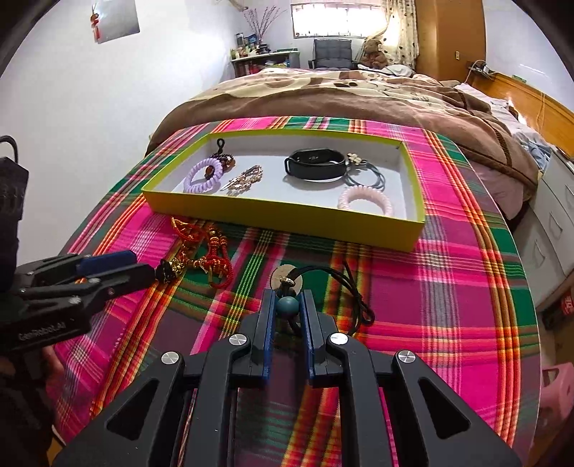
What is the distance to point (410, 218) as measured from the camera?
0.169 meters

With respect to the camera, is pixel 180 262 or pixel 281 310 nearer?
pixel 281 310

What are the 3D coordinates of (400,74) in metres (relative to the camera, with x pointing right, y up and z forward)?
(1.254, 1.803, 1.635)

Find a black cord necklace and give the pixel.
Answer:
(353, 288)

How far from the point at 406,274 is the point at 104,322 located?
0.842 feet

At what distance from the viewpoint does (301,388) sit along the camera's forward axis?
4.17 inches

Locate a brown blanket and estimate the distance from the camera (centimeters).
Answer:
(358,97), 69.8 centimeters

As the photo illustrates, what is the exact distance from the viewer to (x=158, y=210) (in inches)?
8.82

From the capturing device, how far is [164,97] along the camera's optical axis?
130.7 centimetres

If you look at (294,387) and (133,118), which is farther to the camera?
(133,118)

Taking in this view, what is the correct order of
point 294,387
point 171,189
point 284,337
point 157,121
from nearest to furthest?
point 294,387
point 284,337
point 171,189
point 157,121

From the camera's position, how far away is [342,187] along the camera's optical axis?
8.51 inches

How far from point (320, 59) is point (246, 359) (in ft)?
9.573

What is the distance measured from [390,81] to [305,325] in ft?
4.684

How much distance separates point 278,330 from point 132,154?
5.507ft

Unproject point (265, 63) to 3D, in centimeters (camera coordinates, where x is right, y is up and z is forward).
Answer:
(-23.2, 209.7, 199.0)

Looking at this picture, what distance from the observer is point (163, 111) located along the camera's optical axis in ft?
4.450

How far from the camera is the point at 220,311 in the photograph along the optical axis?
0.471ft

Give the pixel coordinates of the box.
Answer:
(283, 220)

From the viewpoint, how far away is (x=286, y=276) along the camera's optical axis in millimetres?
130
